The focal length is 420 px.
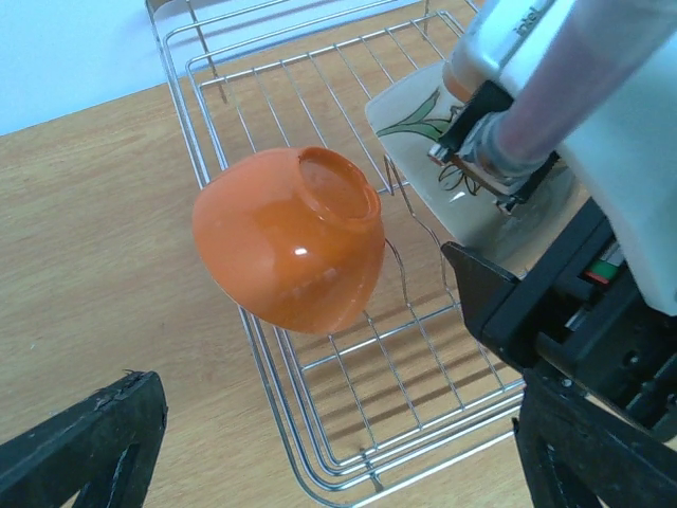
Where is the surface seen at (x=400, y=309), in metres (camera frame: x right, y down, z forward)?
(0.050, 0.045, 0.318)

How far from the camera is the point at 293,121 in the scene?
0.41 meters

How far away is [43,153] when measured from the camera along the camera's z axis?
40.9cm

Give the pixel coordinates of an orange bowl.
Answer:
(291, 238)

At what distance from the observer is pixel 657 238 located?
0.306 feet

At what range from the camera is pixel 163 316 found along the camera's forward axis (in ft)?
1.06

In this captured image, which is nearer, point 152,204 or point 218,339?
point 218,339

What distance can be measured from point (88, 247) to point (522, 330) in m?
0.36

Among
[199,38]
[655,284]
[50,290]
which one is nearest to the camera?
[655,284]

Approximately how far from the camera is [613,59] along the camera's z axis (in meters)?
0.07

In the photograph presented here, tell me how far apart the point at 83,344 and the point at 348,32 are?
1.363 feet

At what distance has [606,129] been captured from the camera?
3.33 inches

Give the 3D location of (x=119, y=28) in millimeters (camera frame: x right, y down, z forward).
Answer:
(-204, -211, 388)

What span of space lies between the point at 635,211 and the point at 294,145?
0.34 metres

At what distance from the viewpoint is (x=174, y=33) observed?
403mm

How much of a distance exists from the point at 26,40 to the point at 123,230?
0.19 meters

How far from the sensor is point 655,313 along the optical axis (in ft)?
0.36

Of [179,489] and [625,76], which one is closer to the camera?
[625,76]
